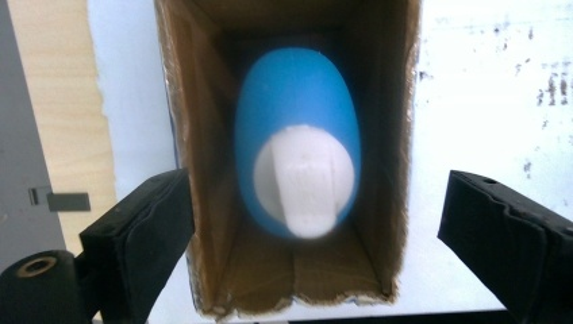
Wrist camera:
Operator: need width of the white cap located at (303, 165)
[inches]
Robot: 1.2 in
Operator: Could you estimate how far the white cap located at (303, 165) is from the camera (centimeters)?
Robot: 8.8 cm
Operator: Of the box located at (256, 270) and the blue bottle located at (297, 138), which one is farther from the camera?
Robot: the box
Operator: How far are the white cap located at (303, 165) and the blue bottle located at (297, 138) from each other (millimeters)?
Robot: 9 mm
